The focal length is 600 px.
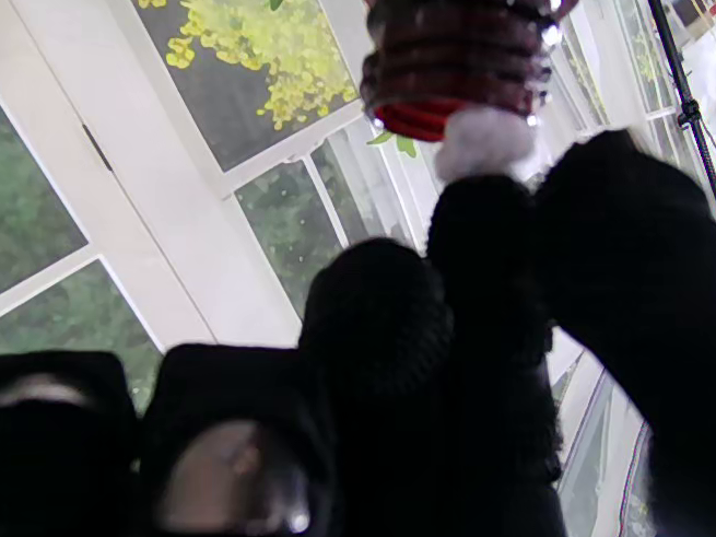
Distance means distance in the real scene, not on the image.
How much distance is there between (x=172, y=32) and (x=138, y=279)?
0.21 meters

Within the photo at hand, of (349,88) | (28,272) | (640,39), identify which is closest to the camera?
(28,272)

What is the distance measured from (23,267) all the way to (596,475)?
902 mm

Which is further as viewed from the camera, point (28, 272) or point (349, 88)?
point (349, 88)

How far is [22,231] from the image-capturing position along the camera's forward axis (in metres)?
0.41

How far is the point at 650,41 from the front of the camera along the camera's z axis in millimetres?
1159

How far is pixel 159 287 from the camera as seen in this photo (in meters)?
0.48

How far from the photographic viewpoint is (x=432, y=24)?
0.351ft

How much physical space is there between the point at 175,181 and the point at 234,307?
12.2cm

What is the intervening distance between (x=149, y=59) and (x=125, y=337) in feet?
0.74

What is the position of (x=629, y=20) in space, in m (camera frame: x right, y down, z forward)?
(0.468, -0.432, 1.108)

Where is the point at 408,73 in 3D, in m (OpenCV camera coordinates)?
(0.008, -0.034, 0.108)

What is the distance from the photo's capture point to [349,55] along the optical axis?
631 millimetres

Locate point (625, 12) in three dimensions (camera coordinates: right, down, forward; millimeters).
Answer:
(460, -443, 1102)

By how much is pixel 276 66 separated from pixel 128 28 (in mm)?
143

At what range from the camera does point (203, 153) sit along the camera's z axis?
0.51 metres

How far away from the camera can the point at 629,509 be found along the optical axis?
1.04 metres

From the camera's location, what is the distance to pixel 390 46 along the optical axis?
11.0 cm

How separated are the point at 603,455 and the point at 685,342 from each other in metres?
1.03

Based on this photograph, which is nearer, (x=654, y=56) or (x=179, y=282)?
(x=179, y=282)

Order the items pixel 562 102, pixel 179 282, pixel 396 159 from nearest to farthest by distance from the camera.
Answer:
pixel 179 282
pixel 396 159
pixel 562 102

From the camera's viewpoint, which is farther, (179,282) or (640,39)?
(640,39)

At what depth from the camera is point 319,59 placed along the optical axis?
60.3 cm
